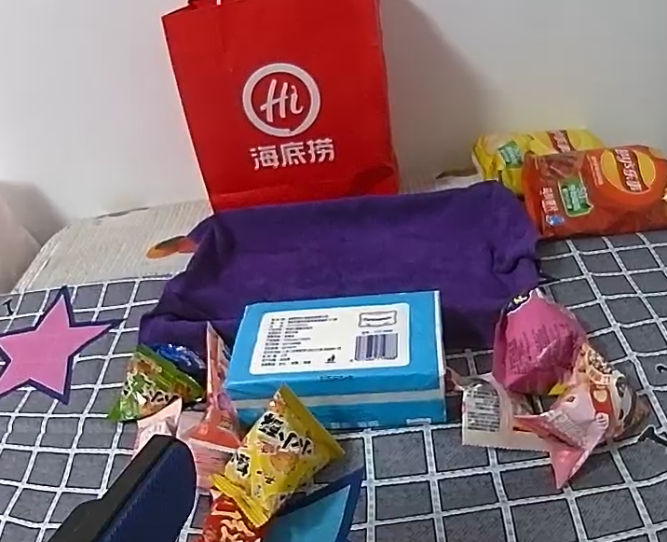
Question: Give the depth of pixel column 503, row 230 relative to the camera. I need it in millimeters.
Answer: 546 mm.

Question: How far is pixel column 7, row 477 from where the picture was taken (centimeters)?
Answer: 41.5 cm.

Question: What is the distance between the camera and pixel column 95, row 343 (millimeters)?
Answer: 550 mm.

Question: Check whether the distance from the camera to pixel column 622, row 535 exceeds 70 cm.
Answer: No.

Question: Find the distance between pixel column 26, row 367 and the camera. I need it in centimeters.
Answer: 53.9 cm.

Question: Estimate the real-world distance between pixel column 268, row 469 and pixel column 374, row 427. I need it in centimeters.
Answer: 9.8 cm.

